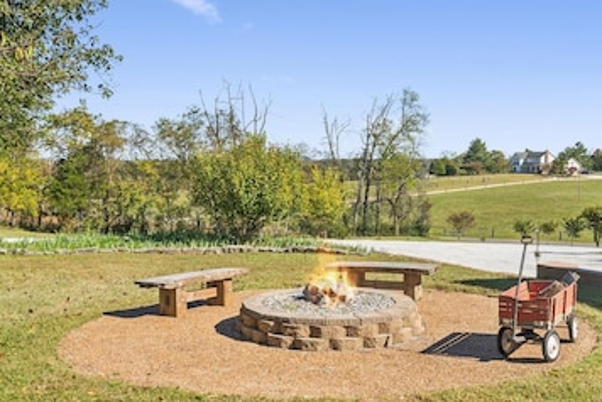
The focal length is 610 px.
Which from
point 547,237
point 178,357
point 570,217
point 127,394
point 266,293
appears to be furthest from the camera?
point 570,217

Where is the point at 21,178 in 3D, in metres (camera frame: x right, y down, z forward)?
(-12.54, -1.03, 28.37)

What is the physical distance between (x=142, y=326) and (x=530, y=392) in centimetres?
573

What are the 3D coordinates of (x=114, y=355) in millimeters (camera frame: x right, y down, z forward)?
(-2322, 1932, 7828)

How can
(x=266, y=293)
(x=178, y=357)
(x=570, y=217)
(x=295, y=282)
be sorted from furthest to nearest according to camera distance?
(x=570, y=217) → (x=295, y=282) → (x=266, y=293) → (x=178, y=357)

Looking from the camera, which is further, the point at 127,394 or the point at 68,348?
the point at 68,348

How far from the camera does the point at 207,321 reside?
9812 mm

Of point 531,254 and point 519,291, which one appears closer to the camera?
point 519,291

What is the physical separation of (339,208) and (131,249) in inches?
419

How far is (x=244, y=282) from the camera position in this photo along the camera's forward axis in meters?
13.8

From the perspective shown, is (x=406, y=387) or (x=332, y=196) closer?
(x=406, y=387)

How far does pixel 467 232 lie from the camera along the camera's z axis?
46.2 meters

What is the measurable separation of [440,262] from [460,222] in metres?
24.8

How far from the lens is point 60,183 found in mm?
28209

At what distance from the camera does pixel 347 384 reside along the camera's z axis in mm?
6609

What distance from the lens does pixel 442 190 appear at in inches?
2776

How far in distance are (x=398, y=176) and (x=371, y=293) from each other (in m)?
29.7

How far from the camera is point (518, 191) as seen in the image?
65.2m

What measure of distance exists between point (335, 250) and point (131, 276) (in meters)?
7.45

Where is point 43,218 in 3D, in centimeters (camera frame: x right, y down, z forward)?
(-1343, 92, 3295)

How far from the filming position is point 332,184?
27.6m

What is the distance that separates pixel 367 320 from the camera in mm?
8043

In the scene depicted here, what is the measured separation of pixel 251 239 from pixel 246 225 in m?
0.51
